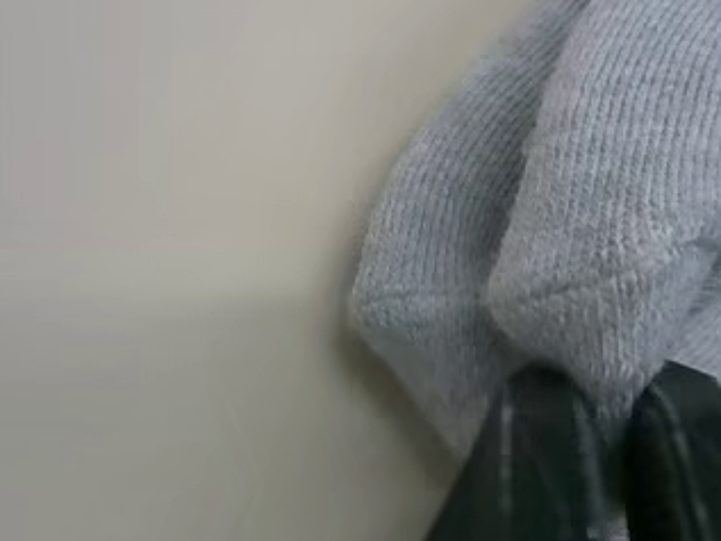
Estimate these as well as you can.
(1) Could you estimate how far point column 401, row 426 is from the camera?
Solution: ~10.4 centimeters
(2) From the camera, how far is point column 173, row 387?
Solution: ~10.0 centimeters
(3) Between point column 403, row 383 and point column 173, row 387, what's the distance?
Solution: ~2.5 centimeters
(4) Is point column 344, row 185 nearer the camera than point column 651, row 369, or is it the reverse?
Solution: point column 651, row 369
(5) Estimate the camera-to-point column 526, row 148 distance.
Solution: ~10.5 centimeters
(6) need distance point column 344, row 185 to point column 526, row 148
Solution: ~2.3 centimeters
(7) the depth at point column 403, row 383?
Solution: ~10.2 centimeters
